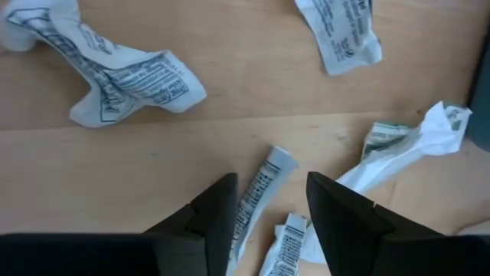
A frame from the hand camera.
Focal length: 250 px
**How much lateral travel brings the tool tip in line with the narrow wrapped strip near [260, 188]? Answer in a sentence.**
The lateral offset of the narrow wrapped strip near [260, 188] from the gripper fingertips is 0.005 m left.

